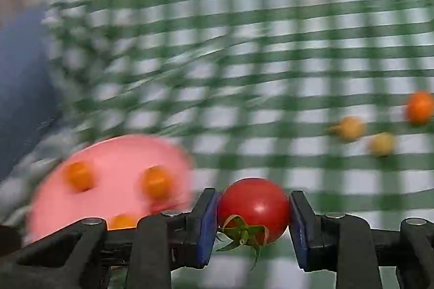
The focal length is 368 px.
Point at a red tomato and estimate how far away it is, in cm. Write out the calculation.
Position in the image: (253, 208)
Edges: (244, 245), (263, 178)
Span in the image = √((263 - 244)² + (245 - 178)²) = 70 px
Real span ≈ 2.6 cm
Depth = focal length · real span / span in the image = 368 · 2.6 / 70 = 13.7 cm
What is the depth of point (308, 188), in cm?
36.6
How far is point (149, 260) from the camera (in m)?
0.073
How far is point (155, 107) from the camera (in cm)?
53.0
